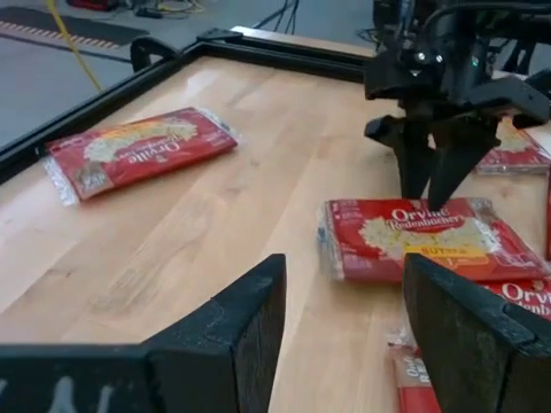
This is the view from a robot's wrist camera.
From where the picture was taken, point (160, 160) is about 37.4 centimeters away.
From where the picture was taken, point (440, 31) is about 29.4 centimeters away.
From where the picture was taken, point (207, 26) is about 340.3 centimeters away.
